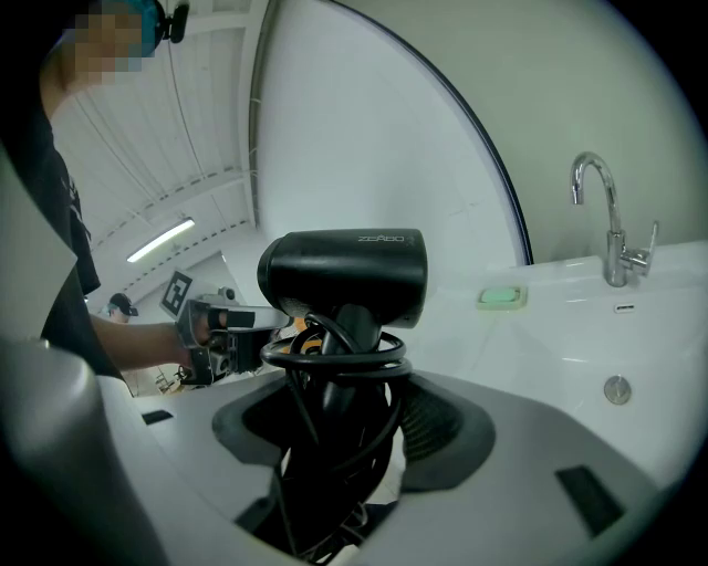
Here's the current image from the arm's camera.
<question>Camera distance of the black hair dryer at column 343, row 275?
a. 6 centimetres
b. 11 centimetres
c. 4 centimetres</question>
<answer>b</answer>
<question>Camera distance of the surface at column 221, row 345?
a. 74 centimetres
b. 9 centimetres
c. 37 centimetres
d. 18 centimetres</question>
<answer>d</answer>
<question>Camera distance of the surface at column 487, row 307?
a. 9 centimetres
b. 35 centimetres
c. 18 centimetres</question>
<answer>b</answer>
<question>Camera distance of the surface at column 292, row 269?
a. 11 centimetres
b. 23 centimetres</question>
<answer>a</answer>
<question>Camera distance of the surface at column 457, row 147?
a. 32 centimetres
b. 53 centimetres</question>
<answer>a</answer>
<question>Camera distance of the surface at column 331, row 253?
a. 11 centimetres
b. 52 centimetres
c. 24 centimetres</question>
<answer>a</answer>
<question>At what distance from the camera does the surface at column 248, row 279 appear?
a. 193 centimetres
b. 317 centimetres</question>
<answer>b</answer>
